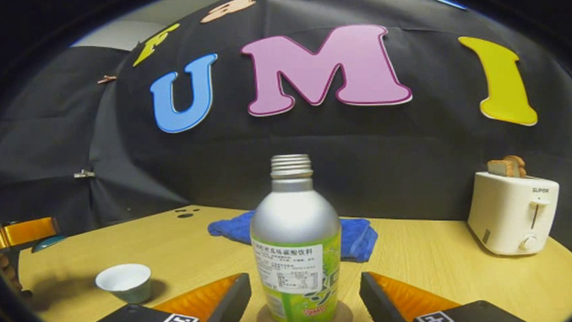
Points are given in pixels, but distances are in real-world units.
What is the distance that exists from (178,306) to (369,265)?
0.953 ft

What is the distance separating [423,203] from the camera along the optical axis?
429 millimetres

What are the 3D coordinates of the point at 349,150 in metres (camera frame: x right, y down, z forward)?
(0.142, -0.031, 0.473)

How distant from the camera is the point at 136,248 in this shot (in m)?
0.41

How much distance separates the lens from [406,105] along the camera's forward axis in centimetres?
39.7

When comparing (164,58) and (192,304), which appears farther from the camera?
(164,58)

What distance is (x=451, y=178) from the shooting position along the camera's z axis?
0.39 metres

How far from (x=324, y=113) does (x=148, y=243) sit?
57.1 centimetres

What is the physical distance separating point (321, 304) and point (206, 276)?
0.762 feet

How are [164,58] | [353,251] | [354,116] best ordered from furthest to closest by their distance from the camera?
[164,58]
[354,116]
[353,251]

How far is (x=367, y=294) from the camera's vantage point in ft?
0.36

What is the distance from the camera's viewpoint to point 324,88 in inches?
18.08

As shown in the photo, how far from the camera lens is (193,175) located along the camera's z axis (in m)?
0.67

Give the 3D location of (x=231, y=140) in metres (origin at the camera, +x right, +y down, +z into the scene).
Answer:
(-0.150, -0.068, 0.588)

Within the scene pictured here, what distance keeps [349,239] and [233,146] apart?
412 millimetres

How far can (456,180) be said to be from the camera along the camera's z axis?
1.245 ft

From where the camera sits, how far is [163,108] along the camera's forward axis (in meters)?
0.65

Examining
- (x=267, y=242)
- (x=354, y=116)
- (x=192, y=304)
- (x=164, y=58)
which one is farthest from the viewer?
(x=164, y=58)

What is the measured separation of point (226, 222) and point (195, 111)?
14.92 inches

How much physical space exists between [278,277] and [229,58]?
611 millimetres

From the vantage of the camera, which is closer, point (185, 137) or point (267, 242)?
point (267, 242)

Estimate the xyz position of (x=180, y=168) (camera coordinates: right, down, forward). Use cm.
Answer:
(-36.4, 1.5, 68.4)

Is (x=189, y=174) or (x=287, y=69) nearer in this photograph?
(x=287, y=69)
